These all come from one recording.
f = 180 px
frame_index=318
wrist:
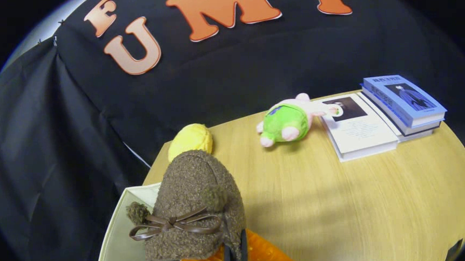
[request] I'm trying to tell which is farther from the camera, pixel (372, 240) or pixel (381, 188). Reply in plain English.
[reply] Pixel (381, 188), I'd say.
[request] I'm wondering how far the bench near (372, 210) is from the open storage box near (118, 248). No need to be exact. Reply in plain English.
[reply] They're about 51 centimetres apart.
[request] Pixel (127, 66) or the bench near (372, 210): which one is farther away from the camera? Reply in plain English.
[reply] Pixel (127, 66) lies farther out.
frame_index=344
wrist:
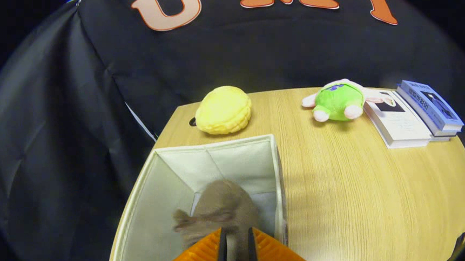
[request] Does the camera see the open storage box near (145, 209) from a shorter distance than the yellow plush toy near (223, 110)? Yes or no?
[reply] Yes
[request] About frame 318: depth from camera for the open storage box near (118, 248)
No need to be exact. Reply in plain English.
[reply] It's about 22 centimetres away.
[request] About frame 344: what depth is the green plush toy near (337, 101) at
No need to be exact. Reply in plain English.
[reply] Looks like 36 centimetres.
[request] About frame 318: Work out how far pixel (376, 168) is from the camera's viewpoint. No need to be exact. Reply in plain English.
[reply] 28 centimetres, roughly.
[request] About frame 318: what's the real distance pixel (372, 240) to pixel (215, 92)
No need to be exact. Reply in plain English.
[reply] Just about 75 centimetres.
